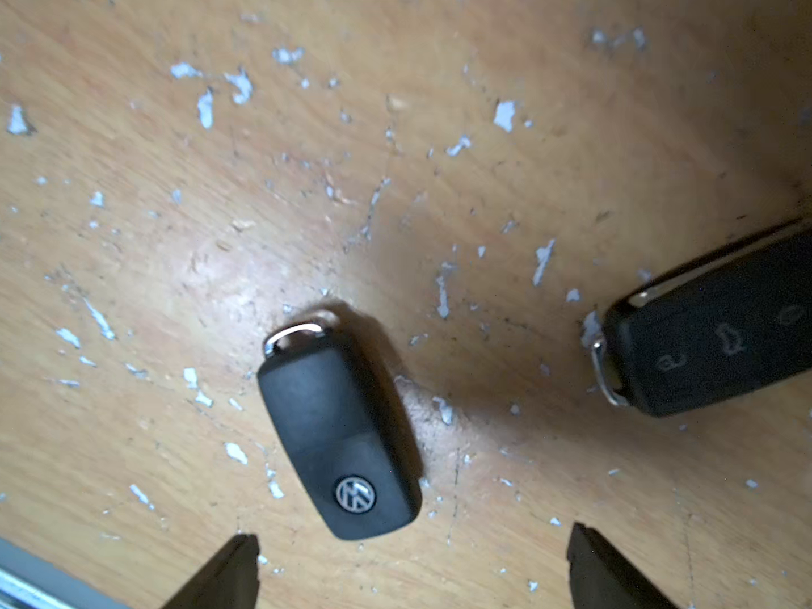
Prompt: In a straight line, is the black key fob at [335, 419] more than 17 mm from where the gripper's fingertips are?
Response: yep

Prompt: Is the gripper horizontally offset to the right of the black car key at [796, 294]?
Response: nope

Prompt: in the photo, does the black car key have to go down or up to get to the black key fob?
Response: down

